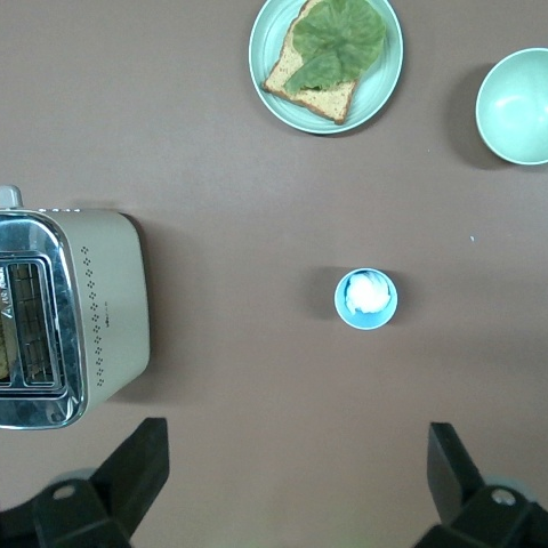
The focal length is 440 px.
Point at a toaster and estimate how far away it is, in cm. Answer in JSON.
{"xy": [65, 267], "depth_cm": 47.3}
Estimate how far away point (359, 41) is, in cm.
55.4
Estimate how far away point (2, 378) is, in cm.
50.2
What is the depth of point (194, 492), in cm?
69.7
